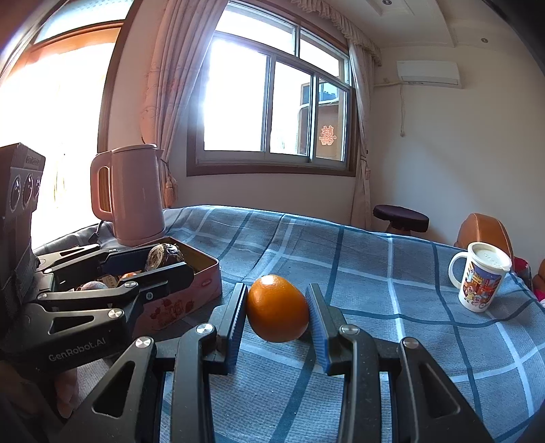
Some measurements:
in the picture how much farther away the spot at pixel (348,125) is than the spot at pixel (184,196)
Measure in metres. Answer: 0.83
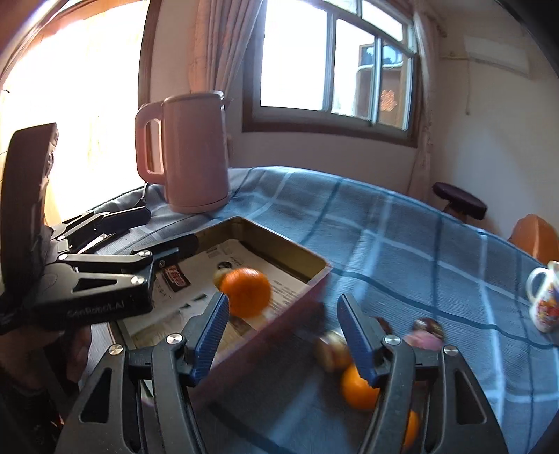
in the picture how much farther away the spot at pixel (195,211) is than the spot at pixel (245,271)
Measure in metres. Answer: 0.19
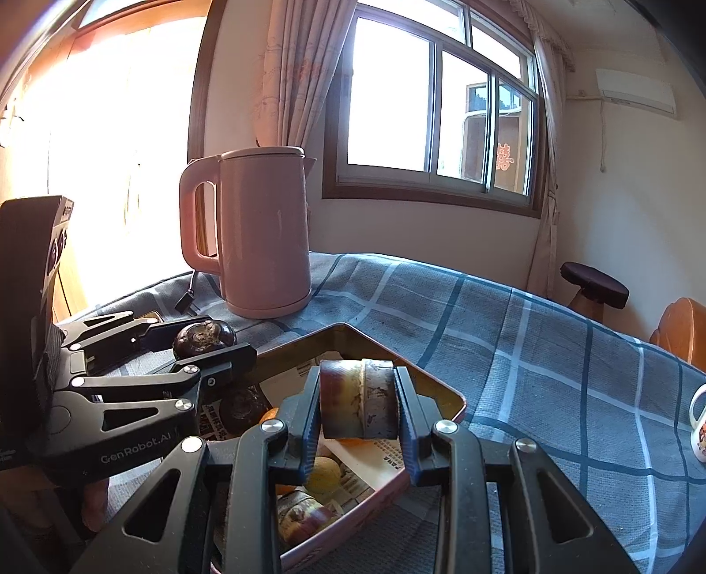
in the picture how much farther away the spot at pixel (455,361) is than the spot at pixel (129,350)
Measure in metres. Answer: 0.16
